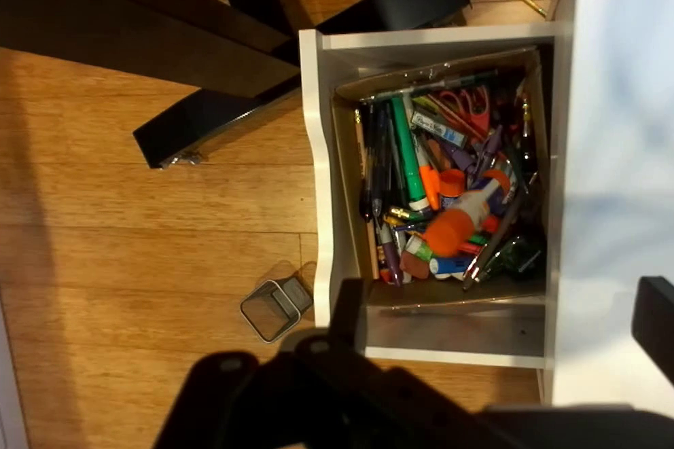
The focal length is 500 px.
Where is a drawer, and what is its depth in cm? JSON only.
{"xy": [434, 325], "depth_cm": 58.3}
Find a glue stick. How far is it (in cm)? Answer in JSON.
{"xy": [449, 231], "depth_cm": 54.4}
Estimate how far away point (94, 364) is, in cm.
116.9
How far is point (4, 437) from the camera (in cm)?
120.6
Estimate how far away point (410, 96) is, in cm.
53.9
